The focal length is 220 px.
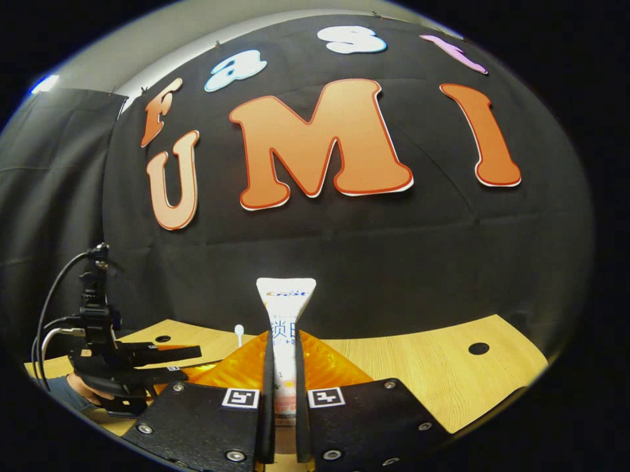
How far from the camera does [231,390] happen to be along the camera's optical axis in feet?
0.18

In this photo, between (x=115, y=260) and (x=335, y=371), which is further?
(x=115, y=260)

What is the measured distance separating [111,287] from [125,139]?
2.542 feet

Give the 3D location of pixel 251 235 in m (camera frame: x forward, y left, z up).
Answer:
(0.455, 0.141, 0.001)

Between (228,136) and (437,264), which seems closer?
(437,264)

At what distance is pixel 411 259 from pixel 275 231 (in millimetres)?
285

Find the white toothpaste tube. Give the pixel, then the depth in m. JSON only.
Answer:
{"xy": [285, 307], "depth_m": 0.143}

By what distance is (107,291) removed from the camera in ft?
1.72

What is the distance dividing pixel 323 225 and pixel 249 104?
0.39 meters

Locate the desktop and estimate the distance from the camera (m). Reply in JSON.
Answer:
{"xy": [417, 366], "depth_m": 0.294}

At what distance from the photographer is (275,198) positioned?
0.42m

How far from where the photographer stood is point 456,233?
34.5 cm

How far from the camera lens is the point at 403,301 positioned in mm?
397

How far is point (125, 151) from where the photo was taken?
55.8cm

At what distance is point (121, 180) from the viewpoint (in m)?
0.56

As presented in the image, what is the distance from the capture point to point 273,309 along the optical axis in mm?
141

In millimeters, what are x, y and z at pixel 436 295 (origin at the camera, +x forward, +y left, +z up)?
(378, -264, -139)

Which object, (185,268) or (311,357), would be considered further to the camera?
(185,268)

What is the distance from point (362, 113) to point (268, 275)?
0.45 m
